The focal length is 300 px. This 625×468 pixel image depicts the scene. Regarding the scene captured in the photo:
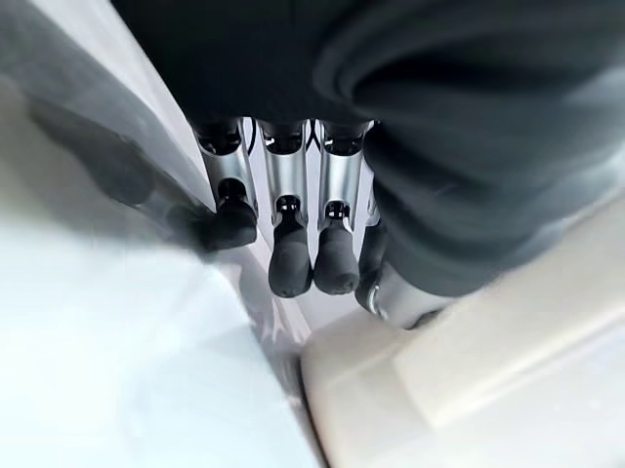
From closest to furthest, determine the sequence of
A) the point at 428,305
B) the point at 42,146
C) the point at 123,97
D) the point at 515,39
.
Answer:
the point at 515,39, the point at 42,146, the point at 428,305, the point at 123,97

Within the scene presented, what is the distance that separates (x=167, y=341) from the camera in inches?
2.84

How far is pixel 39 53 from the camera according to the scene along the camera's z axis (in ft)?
0.267

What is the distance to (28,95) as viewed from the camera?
0.226 ft

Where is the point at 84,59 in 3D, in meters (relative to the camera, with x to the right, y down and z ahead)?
(-0.085, -0.070, 0.110)

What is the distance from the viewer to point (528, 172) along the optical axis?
0.167ft

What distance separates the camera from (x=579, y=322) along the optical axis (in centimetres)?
9.9

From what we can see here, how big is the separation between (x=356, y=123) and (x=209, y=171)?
6.3cm

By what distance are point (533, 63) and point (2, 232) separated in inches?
3.29

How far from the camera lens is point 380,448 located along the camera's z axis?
12.6cm

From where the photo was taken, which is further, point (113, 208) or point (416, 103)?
point (113, 208)

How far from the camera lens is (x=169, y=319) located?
0.253 ft

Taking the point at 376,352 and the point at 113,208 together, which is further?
the point at 376,352

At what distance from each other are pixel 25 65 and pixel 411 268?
0.110 m

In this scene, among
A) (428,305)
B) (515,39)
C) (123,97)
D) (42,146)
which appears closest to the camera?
(515,39)

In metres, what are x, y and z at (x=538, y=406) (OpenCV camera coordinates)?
(0.080, 0.056, 0.111)

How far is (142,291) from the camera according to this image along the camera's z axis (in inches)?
2.85

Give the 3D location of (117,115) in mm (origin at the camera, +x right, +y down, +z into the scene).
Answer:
(-77, -53, 117)

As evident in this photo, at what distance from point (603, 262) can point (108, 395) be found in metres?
0.138

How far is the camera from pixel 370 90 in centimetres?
6.2

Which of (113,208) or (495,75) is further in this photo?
(113,208)

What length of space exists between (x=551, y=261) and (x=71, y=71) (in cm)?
16.9

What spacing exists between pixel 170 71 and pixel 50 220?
46 millimetres
